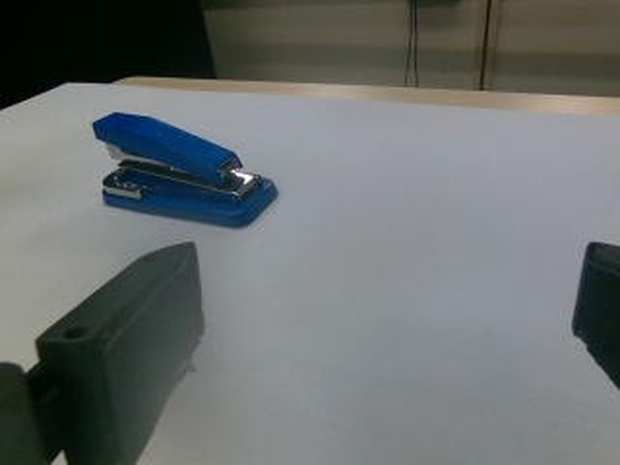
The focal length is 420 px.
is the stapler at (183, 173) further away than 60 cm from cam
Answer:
No.
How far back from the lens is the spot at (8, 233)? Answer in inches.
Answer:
12.6
